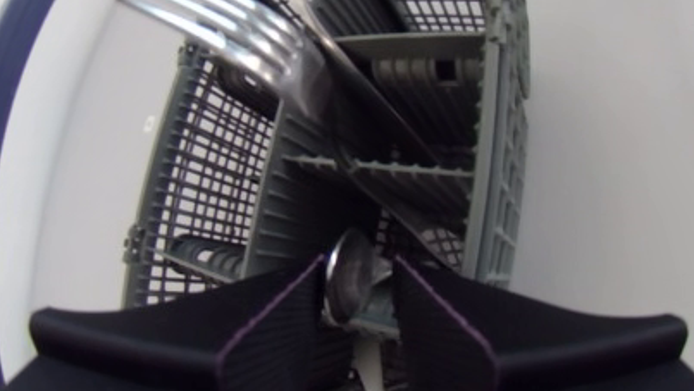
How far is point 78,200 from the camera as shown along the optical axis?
42.5 cm

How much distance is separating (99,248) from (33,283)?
25.4 centimetres

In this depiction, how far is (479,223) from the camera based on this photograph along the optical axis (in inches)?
4.28

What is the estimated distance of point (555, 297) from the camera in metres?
0.185

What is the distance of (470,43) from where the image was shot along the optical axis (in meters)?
0.137

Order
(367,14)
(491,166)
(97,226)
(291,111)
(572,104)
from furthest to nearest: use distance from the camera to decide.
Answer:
(97,226)
(572,104)
(367,14)
(291,111)
(491,166)

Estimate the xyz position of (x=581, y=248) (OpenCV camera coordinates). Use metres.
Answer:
(0.126, 0.031, 0.183)

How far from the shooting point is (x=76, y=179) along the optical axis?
43.8cm

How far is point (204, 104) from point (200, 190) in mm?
43

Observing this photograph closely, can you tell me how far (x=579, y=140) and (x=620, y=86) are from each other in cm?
4.6

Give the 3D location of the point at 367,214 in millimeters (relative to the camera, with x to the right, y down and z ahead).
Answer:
(11, 10, 206)

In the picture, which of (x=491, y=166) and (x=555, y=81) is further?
(x=555, y=81)

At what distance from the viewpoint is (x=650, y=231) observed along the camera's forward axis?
0.166 metres

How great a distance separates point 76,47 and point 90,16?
0.193 ft

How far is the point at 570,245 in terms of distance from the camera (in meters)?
0.186

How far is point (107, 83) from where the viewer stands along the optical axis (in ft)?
1.486

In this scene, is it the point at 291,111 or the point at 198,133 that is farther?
the point at 198,133
